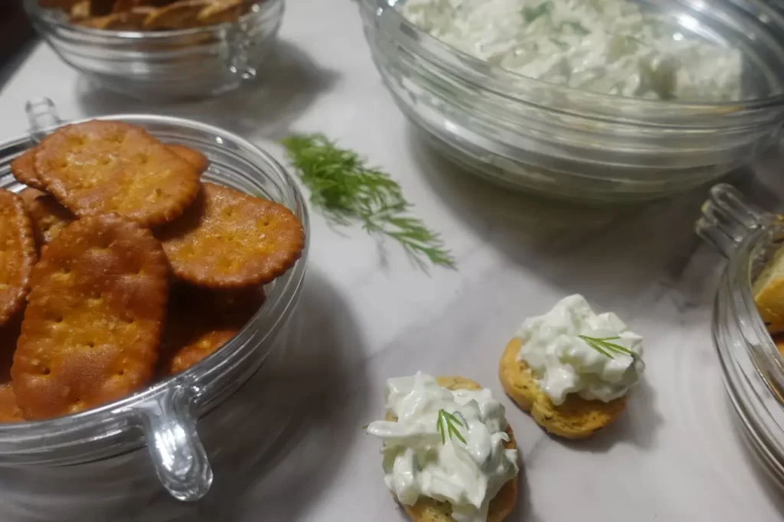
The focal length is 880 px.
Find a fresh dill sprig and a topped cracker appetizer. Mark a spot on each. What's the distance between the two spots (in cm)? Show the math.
Fresh dill sprig: at (362, 197), depth ≈ 33.1 cm
Topped cracker appetizer: at (572, 367), depth ≈ 25.5 cm
Gap in the image plane ≈ 8.4 cm
Depth gap = 33.1 - 25.5 = 7.6 cm
Total distance = sqrt(gap in the image plane^2 + depth gap^2) = sqrt(8.4^2 + 7.6^2) = 11.3 cm
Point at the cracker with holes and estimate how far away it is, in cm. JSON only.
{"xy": [91, 318], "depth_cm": 24.3}
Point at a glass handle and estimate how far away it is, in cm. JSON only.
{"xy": [175, 444], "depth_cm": 21.7}
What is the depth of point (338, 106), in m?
0.38
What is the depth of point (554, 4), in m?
0.33
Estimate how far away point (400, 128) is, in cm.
36.7
